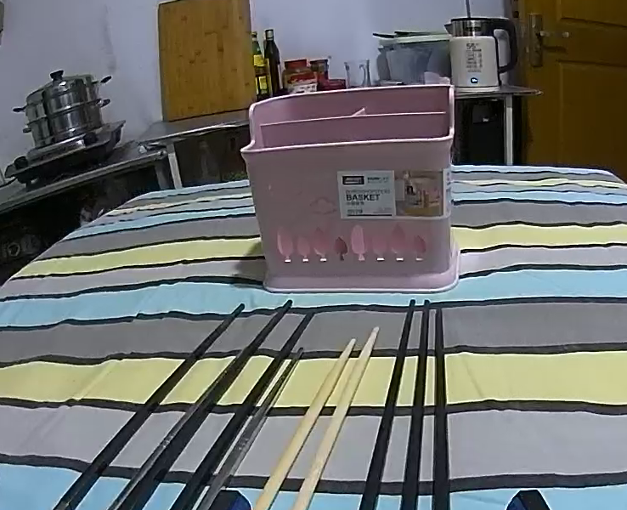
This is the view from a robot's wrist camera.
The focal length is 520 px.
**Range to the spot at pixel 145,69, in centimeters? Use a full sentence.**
The photo places the spot at pixel 145,69 at a depth of 170.4 cm.

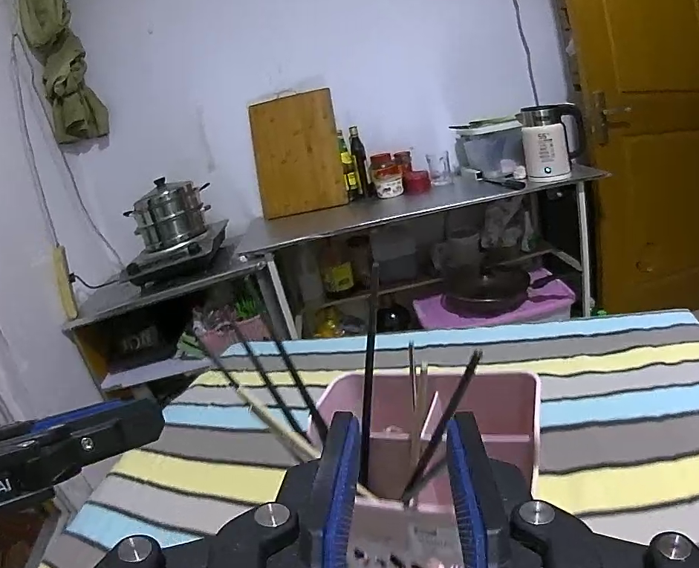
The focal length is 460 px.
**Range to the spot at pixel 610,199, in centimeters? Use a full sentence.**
The photo places the spot at pixel 610,199 at a depth of 142.8 cm.

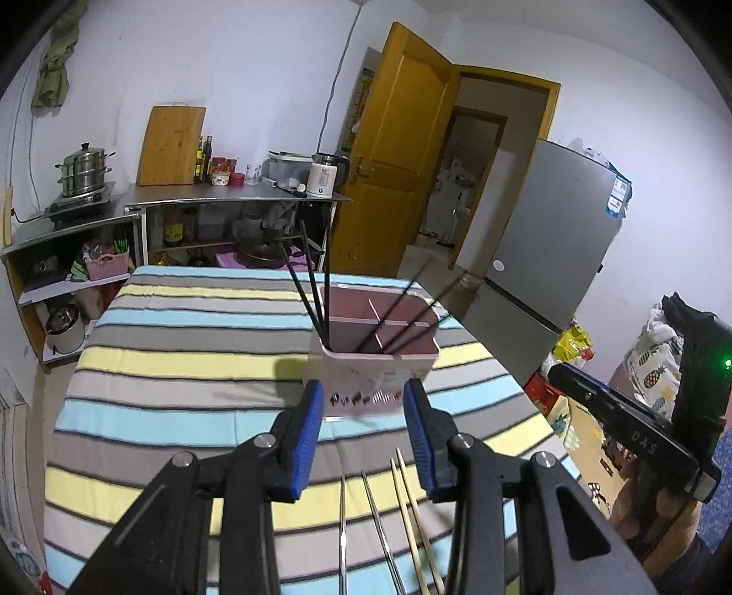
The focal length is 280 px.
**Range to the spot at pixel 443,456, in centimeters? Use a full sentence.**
The photo places the spot at pixel 443,456 at a depth of 7.5 cm.

